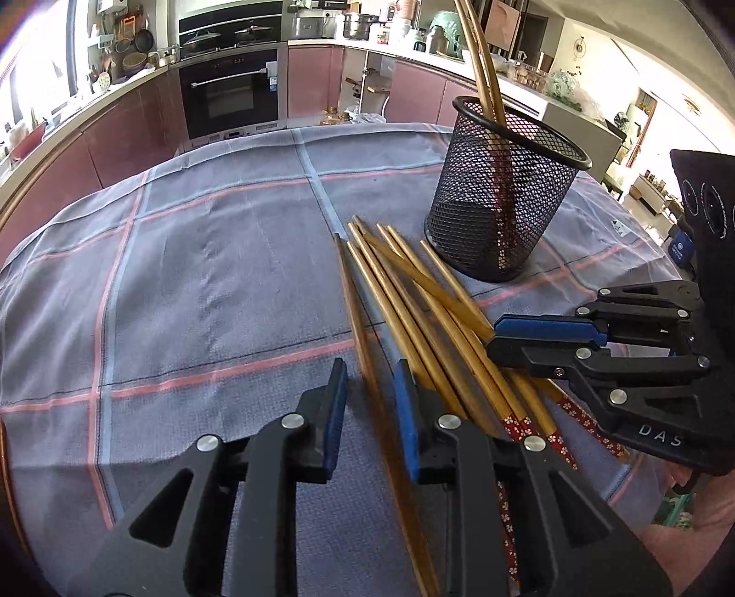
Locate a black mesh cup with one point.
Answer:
(501,207)

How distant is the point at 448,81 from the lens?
734 millimetres

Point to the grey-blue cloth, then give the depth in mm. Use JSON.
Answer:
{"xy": [184, 276], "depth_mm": 147}

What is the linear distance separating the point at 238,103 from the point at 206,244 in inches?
87.97

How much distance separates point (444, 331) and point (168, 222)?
0.211m

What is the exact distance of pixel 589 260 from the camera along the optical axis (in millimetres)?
203

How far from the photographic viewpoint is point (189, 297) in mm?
139

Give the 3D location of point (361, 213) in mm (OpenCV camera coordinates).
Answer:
(-6, -61, 200)

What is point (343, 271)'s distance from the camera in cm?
16.4

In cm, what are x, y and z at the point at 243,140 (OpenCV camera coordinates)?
(-13.0, -16.1, 23.8)

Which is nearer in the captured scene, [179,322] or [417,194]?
[179,322]

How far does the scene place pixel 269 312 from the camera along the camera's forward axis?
0.466 ft

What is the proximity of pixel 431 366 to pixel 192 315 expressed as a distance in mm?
129

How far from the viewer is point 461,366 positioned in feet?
0.441

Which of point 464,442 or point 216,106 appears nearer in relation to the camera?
point 464,442

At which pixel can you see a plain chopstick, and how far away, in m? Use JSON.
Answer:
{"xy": [356, 312], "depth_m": 0.148}

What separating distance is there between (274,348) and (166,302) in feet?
0.248

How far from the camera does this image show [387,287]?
0.158 m

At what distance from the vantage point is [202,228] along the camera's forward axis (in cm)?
17.2

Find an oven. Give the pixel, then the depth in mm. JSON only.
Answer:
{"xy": [230, 101], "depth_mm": 1568}

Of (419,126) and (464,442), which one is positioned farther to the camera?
(419,126)
